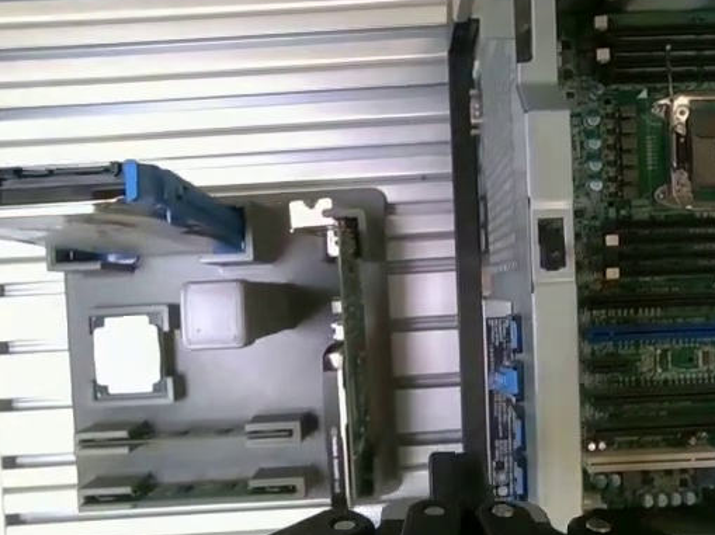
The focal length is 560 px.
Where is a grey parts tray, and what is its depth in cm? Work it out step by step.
Position in the image: (283, 416)
Endpoints: (70, 359), (389, 345)
Apparent span = sqrt((389 - 70)^2 + (359 - 345)^2) = 319 px
True span ≈ 21.6 cm
Distance = focal length * true span / apparent span = 560 * 21.6 / 319 = 37.9 cm
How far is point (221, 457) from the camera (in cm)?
37.0
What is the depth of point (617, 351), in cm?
35.9
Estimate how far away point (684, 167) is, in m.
0.354
